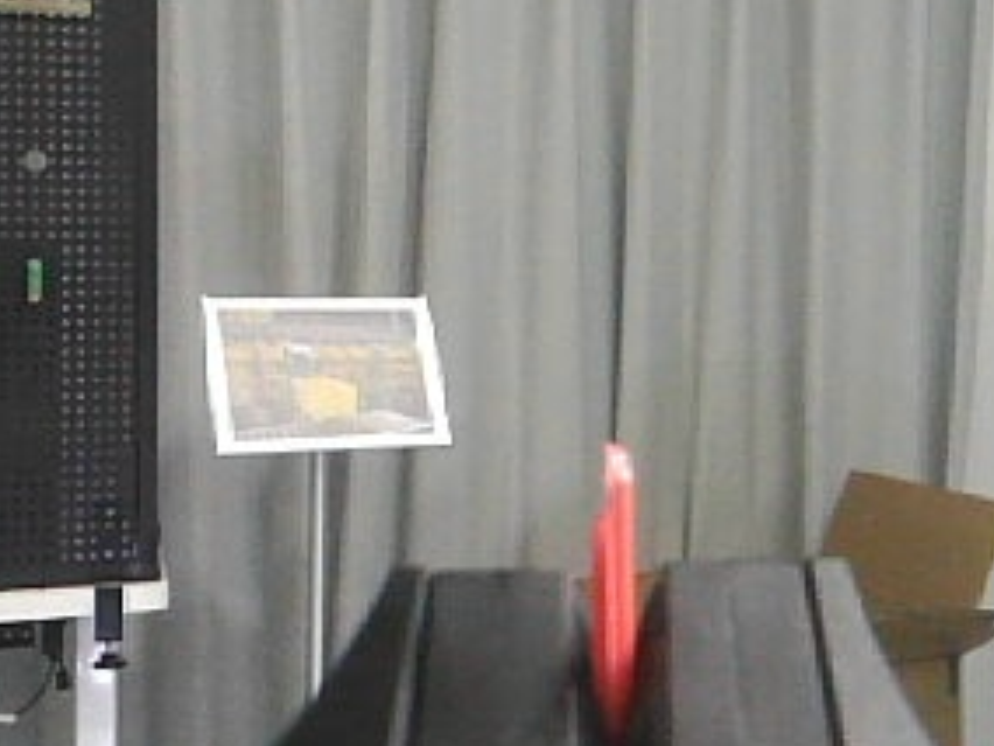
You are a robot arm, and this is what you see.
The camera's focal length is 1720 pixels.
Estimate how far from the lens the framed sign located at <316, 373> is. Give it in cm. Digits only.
212.2

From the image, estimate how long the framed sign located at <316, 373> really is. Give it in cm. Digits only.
28.8

